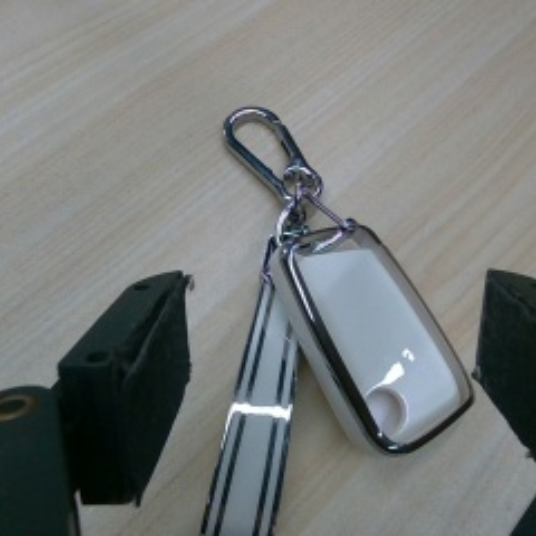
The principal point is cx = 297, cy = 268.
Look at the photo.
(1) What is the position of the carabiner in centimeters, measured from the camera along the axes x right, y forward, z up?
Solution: [0.0, 17.0, 3.3]
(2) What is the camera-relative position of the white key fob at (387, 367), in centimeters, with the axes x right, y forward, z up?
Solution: [2.5, 13.5, -2.8]
